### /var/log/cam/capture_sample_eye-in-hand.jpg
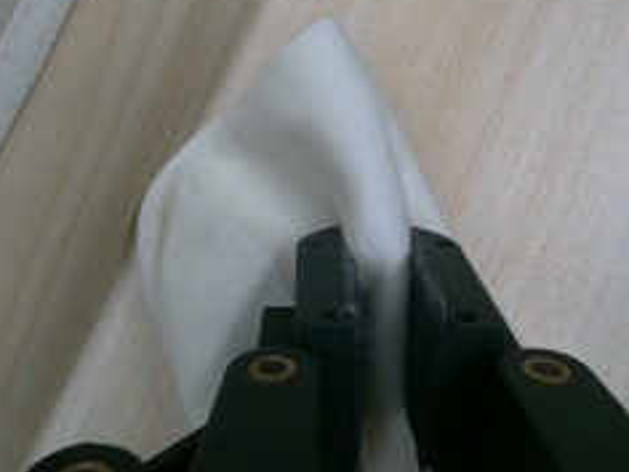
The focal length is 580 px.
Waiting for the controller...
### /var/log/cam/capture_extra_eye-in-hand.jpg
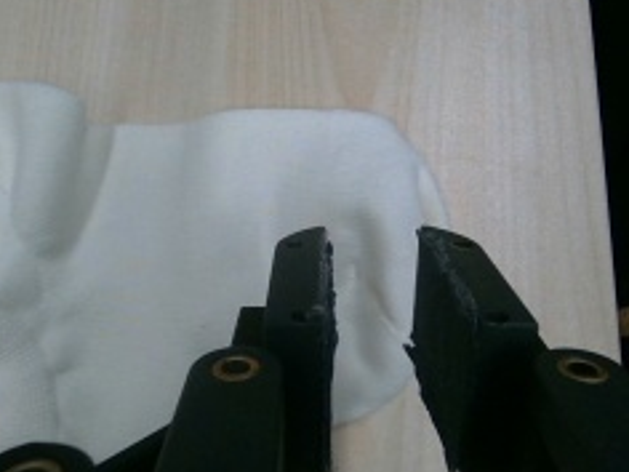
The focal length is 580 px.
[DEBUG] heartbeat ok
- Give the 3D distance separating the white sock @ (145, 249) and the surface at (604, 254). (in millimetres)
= 122
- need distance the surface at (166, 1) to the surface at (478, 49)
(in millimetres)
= 90
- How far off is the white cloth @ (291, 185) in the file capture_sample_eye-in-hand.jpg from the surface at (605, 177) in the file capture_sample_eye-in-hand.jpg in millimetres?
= 66
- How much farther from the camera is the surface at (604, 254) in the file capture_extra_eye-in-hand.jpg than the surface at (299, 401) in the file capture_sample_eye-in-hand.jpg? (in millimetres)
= 90
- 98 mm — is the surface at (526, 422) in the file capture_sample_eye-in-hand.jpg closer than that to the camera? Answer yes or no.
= Yes
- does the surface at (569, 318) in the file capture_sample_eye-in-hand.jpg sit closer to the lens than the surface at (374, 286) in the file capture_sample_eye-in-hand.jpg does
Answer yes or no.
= No
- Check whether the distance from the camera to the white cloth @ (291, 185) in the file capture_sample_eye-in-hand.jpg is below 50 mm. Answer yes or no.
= No
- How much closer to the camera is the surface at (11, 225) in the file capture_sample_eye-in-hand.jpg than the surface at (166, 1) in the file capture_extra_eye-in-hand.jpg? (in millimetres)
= 46
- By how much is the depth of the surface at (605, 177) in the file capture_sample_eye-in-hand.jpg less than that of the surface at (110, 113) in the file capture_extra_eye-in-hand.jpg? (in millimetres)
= 41
